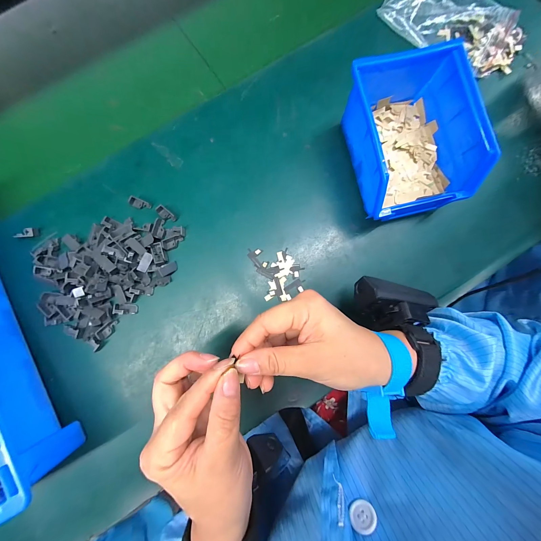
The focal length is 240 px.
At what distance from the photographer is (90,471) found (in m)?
0.250

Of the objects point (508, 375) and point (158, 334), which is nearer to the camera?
point (508, 375)

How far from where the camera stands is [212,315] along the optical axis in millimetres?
263

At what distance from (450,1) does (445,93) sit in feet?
0.587

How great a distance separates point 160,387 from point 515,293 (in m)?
0.568

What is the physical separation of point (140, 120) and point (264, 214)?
188 millimetres

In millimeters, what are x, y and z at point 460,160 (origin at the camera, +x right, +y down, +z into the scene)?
(195, -112, 240)

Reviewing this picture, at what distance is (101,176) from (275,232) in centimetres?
21.4

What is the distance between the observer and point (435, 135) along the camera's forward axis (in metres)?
0.259

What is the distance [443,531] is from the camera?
0.152 metres

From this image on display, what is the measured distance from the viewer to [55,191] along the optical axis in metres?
0.273

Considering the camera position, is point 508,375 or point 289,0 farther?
point 289,0

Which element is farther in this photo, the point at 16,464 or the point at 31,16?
the point at 31,16

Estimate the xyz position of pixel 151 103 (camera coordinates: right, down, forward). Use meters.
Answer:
(-0.147, -0.205, 0.289)

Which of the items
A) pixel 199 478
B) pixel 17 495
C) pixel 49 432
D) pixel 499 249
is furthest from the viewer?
pixel 499 249

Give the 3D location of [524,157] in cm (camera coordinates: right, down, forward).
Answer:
(31.4, -13.9, 29.1)

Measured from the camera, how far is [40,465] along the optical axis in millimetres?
196

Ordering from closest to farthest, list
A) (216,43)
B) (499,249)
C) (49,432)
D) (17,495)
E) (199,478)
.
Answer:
(199,478) → (17,495) → (49,432) → (499,249) → (216,43)

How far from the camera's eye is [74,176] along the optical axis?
0.904 feet

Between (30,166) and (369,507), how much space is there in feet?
1.570

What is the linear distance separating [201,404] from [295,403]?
0.439 ft

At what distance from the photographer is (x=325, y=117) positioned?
0.283 metres

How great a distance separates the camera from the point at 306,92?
286 millimetres
